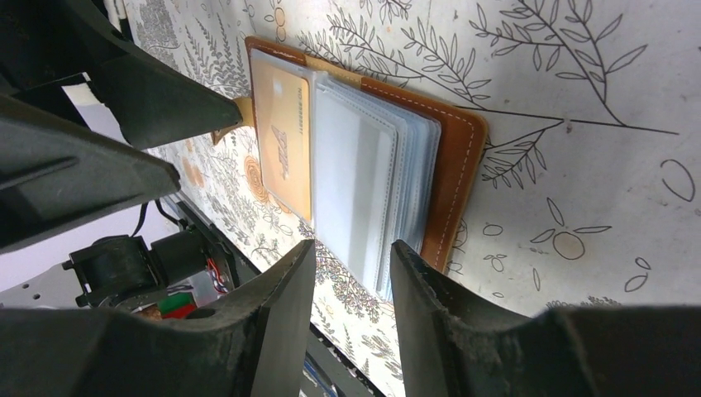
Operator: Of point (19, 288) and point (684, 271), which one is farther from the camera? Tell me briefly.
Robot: Point (19, 288) is the farther one.
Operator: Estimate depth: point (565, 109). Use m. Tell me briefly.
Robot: 0.097m.
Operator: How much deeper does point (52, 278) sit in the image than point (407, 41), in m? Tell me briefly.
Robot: by 0.254m
